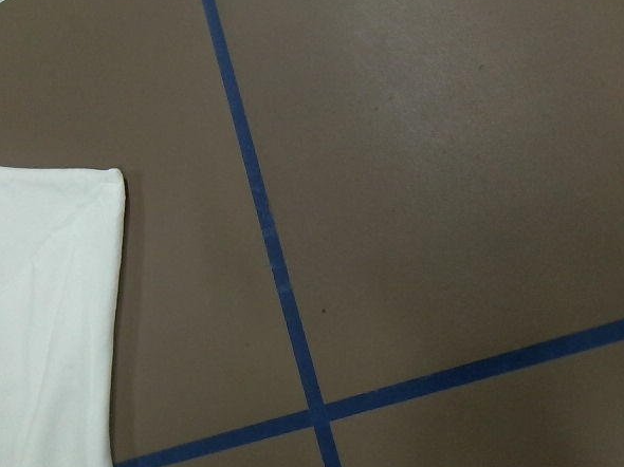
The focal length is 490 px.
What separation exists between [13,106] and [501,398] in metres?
0.428

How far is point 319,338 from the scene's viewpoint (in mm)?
295

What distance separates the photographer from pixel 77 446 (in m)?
0.327

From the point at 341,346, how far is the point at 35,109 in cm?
31.6

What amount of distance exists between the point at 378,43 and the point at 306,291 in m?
0.166

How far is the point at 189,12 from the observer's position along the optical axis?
0.369m

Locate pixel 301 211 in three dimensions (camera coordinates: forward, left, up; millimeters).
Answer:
(313, 6, 14)

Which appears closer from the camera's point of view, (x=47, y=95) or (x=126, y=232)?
(x=126, y=232)

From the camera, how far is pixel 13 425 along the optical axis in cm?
35.2

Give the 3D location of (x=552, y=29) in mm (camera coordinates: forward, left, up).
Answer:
(283, -140, 119)

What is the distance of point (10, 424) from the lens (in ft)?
1.159

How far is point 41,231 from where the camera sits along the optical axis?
0.377m

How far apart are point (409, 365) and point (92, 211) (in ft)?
0.822

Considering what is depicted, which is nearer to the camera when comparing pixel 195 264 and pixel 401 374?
pixel 401 374

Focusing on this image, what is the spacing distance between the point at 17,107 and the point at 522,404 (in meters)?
0.434

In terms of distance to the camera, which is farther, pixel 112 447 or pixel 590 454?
pixel 112 447

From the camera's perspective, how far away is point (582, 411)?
246 mm

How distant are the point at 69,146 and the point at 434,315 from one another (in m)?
0.302

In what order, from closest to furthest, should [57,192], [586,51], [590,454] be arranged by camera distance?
[590,454] < [586,51] < [57,192]

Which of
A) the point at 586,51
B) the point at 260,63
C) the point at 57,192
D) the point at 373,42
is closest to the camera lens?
the point at 586,51

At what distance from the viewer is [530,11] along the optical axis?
28.9cm

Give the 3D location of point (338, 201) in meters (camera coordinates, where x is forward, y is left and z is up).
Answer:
(0.306, -0.017, 0.020)

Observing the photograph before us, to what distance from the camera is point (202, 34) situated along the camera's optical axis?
0.362 m
